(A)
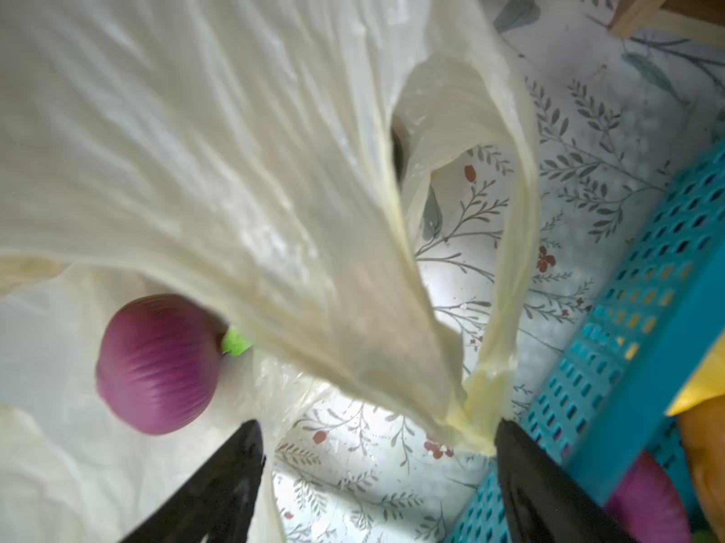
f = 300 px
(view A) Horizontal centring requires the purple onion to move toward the right.
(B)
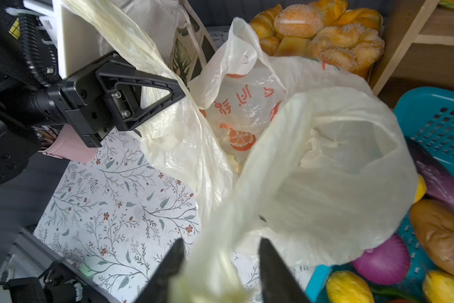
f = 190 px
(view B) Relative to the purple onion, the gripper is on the left.
